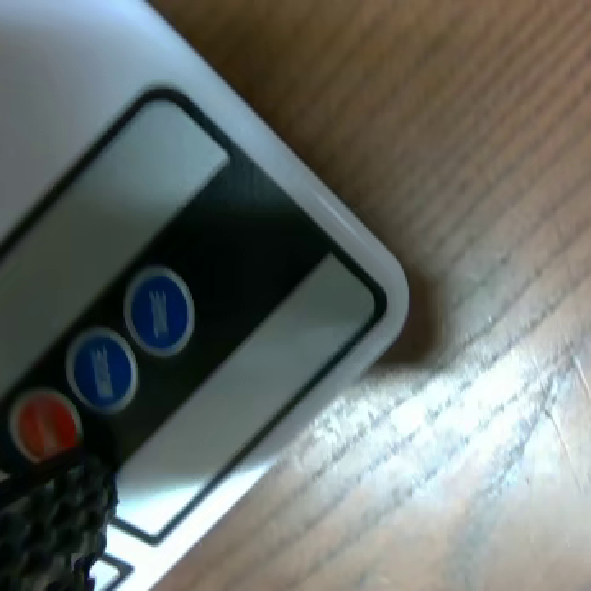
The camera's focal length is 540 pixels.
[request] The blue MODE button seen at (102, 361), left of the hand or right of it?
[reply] Left.
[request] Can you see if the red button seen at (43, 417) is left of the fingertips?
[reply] Yes.
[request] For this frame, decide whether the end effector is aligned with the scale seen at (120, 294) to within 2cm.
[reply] No.
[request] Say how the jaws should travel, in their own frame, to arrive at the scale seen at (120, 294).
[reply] 3.9cm to the left, 3.4cm up and 0.7cm forward.
